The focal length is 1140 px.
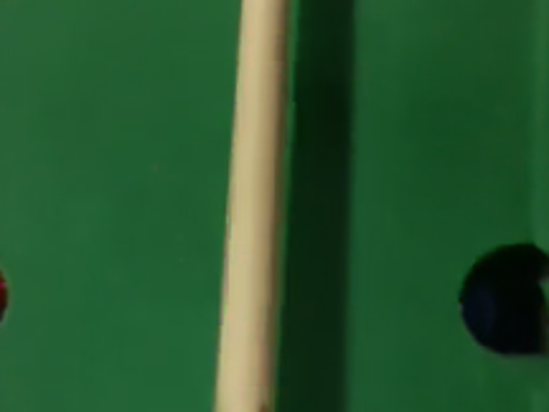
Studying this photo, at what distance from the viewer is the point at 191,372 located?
0.347 meters

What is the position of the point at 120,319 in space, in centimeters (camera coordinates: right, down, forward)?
(-4.7, 3.4, 34.5)

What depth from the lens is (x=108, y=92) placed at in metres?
0.342

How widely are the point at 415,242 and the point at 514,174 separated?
0.036 meters

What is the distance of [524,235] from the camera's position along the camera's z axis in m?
0.349

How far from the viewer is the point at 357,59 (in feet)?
1.131

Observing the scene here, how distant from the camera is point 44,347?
0.344 m

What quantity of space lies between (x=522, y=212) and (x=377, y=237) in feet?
0.144

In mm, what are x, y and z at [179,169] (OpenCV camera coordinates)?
(-29, -11, 344)

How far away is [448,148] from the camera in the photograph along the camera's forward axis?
34.7cm

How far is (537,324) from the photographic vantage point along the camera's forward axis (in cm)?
36.3

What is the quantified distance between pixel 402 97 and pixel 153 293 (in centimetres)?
9.5

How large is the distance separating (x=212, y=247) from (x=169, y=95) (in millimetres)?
48

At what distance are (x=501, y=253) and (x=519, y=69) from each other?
5.6 centimetres

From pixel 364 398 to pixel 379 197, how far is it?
62 millimetres

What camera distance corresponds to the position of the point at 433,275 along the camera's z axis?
0.349 m

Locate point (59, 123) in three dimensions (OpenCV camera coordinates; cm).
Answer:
(-6.4, -2.5, 34.1)

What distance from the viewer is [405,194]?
348 mm
